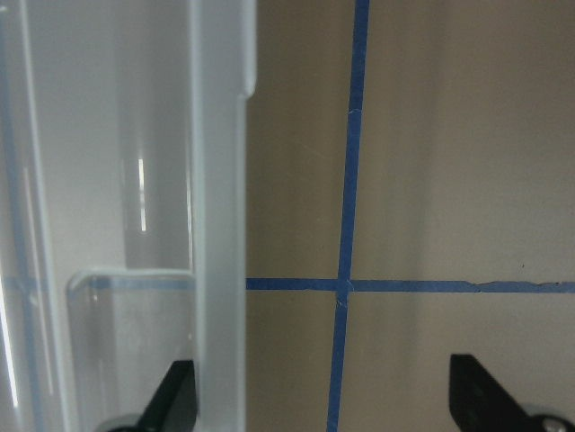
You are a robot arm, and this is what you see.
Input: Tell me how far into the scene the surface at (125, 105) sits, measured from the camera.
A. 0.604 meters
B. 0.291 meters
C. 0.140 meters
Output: B
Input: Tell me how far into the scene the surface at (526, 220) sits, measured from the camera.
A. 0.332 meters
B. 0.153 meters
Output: A
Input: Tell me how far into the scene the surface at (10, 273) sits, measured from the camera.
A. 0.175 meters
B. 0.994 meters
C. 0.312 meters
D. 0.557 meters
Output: C
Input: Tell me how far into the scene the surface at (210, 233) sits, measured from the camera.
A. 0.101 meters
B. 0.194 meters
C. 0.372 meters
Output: B
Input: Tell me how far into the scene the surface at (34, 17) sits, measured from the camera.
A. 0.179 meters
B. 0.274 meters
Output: B
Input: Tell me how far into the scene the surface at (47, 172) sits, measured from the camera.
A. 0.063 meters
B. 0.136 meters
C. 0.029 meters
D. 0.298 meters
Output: D
